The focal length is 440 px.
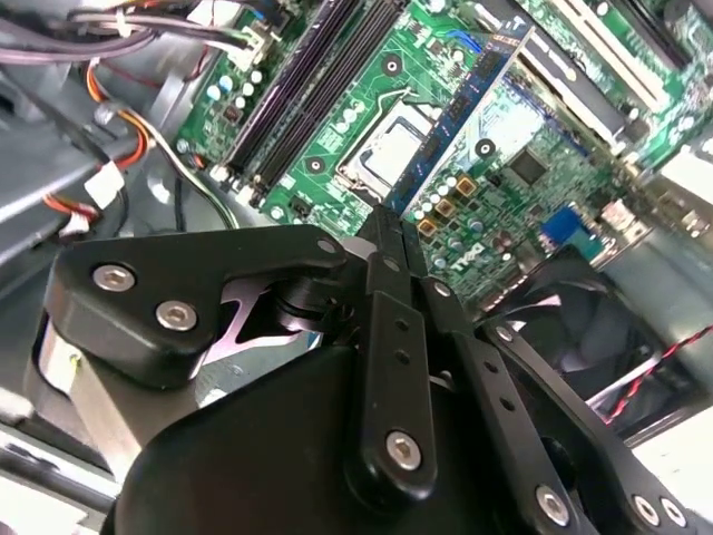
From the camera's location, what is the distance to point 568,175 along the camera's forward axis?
276 mm

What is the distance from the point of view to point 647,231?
0.814 ft

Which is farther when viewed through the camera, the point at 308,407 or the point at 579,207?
the point at 579,207

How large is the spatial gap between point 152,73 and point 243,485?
0.284 meters

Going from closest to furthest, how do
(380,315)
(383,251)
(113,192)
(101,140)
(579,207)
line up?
(380,315)
(383,251)
(113,192)
(101,140)
(579,207)

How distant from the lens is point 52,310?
72 millimetres

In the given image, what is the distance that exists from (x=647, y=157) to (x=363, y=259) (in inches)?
9.14

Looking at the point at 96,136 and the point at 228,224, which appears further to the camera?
the point at 228,224

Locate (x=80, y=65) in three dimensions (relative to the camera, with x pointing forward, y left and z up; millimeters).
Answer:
(227, 143, 103)

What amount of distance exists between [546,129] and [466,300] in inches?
5.08

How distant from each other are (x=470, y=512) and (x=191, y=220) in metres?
0.293

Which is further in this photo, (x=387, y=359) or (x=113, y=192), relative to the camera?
(x=113, y=192)

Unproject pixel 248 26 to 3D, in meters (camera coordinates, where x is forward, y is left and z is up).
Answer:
(0.226, 0.055, 0.123)

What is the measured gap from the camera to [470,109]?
169mm

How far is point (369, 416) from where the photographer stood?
2.65 inches

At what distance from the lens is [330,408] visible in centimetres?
7.5

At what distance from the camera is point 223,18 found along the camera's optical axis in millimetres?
246

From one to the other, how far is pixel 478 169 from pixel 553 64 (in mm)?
99

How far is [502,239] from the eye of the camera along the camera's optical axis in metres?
0.300

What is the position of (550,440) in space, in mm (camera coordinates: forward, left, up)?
(100, -45, -41)

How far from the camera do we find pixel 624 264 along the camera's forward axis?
9.83 inches

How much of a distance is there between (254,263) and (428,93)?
0.198 metres

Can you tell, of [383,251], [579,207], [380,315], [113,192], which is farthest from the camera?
[579,207]
